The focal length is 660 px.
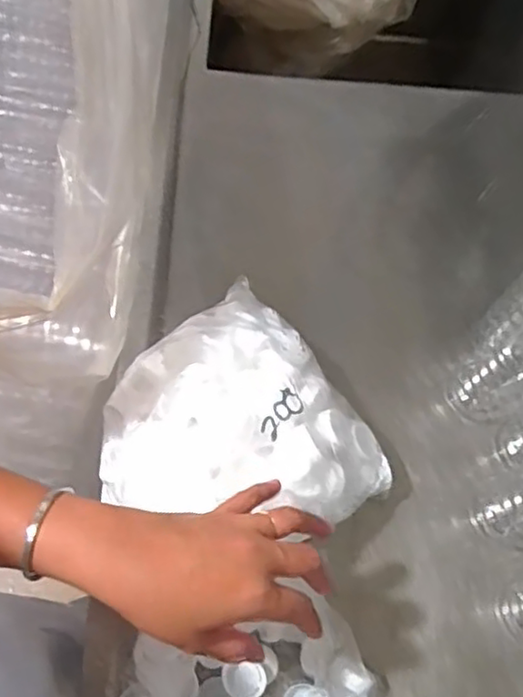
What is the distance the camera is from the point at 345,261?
1.130m

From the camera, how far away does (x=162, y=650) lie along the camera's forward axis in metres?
0.451

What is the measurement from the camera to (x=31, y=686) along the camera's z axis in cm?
36.5

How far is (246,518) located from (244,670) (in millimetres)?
158

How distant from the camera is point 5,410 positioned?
51.9 cm

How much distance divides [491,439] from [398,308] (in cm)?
59.3

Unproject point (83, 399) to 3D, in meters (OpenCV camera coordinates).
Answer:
(-0.151, 0.043, 0.524)

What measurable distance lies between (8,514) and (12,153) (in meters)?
0.486

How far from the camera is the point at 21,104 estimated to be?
70.6 centimetres

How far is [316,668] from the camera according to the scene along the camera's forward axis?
0.484 metres

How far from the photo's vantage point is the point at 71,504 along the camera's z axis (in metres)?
0.360

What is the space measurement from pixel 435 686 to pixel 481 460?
207 mm

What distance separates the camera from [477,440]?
25.24 inches

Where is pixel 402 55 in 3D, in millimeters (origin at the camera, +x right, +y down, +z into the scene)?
(244, -540, 1325)

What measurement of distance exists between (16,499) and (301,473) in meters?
0.208

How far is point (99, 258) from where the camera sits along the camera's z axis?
428 millimetres

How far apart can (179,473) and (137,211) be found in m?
0.194

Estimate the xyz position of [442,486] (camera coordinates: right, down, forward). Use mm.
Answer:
(160, 132, 638)
